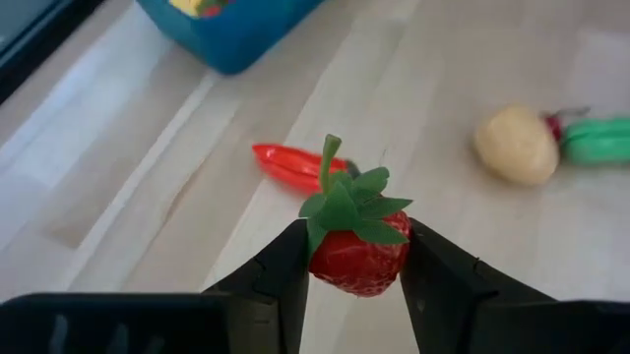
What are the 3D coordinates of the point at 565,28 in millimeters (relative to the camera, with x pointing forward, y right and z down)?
(277, 218, -134)

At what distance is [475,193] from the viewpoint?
22.2 cm

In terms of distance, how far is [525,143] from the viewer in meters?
0.199

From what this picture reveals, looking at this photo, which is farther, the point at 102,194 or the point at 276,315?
the point at 102,194

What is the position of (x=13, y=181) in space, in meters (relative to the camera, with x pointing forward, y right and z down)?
(0.236, -0.227, 0.001)

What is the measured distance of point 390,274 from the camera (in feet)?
0.279

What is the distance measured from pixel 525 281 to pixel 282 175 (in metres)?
0.168

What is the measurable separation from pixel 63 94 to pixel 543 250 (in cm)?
38.4

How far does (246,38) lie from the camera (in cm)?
24.5

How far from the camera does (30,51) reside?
0.914 ft

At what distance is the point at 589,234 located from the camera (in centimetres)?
20.9

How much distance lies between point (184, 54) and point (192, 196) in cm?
13.4

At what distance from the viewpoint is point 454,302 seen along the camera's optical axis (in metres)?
0.062

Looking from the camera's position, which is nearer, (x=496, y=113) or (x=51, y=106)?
(x=496, y=113)

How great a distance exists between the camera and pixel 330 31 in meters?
0.283

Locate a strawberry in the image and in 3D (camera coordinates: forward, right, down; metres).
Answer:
(358, 253), at (0.083, 0.011, 0.019)

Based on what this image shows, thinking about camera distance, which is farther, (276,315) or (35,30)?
(35,30)

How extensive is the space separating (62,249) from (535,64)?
388mm
